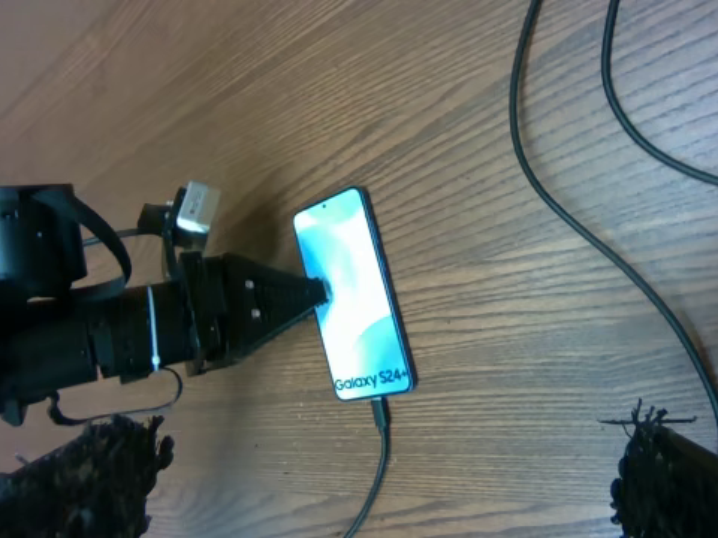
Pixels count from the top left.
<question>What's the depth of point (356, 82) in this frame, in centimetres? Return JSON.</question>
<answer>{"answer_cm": 37.2}</answer>
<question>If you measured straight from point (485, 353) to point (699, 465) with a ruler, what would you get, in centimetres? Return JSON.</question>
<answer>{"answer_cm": 25.7}</answer>
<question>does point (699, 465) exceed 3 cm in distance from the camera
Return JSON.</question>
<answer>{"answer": true}</answer>
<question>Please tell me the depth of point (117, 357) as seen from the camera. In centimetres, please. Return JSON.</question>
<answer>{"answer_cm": 30.9}</answer>
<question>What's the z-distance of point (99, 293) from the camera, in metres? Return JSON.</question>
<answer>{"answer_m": 0.317}</answer>
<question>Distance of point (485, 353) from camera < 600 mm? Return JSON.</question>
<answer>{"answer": true}</answer>
